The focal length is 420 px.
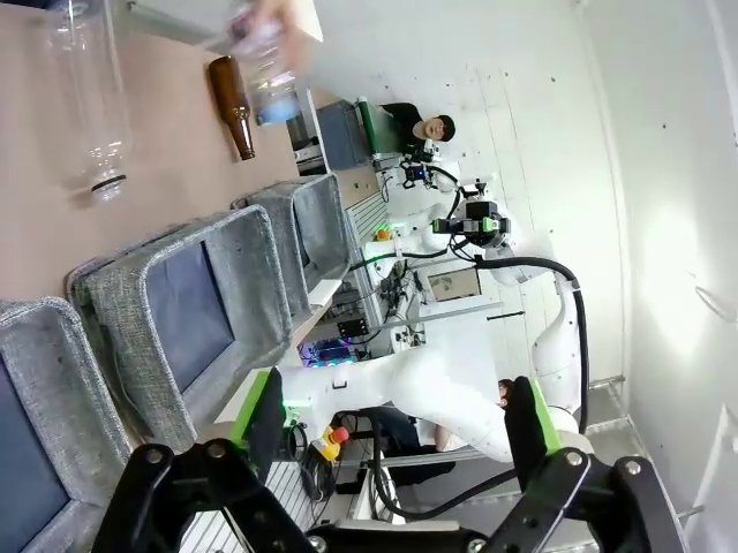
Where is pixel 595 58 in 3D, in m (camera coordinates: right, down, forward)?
(1.689, -1.857, 2.541)

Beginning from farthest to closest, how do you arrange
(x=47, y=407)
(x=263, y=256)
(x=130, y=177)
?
(x=263, y=256)
(x=130, y=177)
(x=47, y=407)

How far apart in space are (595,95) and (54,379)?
3492mm

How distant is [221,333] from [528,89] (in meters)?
2.985

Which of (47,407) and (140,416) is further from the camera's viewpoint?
(140,416)

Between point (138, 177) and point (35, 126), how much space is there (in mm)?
183

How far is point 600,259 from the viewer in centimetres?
309.6

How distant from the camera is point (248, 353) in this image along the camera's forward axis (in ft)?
2.166

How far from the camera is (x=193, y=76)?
2.227 feet

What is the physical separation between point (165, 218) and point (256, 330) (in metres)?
0.244

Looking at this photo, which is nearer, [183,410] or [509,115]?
[183,410]

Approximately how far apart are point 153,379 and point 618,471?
15.31 inches

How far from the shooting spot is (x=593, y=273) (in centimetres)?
313.4

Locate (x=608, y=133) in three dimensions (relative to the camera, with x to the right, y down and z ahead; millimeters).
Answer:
(1813, -1295, 2751)

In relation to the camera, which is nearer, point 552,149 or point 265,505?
point 265,505

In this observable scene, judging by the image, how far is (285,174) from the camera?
1003mm

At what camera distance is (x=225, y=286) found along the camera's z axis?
2.119ft

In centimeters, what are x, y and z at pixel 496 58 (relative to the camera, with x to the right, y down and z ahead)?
(88.1, -177.7, 265.1)

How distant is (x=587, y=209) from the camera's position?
2.974 m

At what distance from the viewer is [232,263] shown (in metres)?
0.672

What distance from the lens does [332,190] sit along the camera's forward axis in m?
1.003

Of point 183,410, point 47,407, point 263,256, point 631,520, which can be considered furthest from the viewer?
point 263,256

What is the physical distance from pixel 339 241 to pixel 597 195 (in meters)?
2.715
